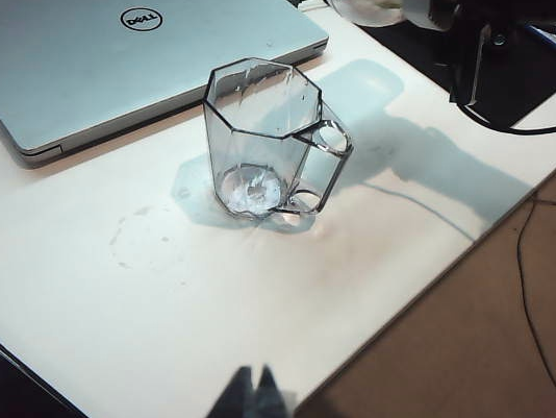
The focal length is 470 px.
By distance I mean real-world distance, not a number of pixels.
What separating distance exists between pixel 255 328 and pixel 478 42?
0.827 ft

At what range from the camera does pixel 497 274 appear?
1.273 m

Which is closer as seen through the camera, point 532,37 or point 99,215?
point 99,215

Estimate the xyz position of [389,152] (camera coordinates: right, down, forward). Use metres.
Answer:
(0.107, -0.054, 0.445)

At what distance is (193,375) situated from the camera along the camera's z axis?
303mm

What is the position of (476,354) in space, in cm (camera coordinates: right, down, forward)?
(47.7, 35.0, 112.9)

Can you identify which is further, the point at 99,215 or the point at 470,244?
the point at 470,244

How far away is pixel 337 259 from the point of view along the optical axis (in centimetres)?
36.7

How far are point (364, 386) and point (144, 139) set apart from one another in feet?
2.777

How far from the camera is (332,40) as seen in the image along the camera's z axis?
21.42 inches

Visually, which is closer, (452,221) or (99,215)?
(99,215)

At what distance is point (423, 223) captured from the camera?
1.310 ft

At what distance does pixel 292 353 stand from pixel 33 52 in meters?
0.343

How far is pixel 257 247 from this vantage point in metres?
0.364

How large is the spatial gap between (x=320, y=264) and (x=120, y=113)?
0.680 feet

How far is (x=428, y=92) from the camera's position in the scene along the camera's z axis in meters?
0.511

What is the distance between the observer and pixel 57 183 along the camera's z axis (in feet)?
1.229

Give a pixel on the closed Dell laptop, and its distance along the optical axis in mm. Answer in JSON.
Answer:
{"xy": [115, 48], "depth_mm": 446}
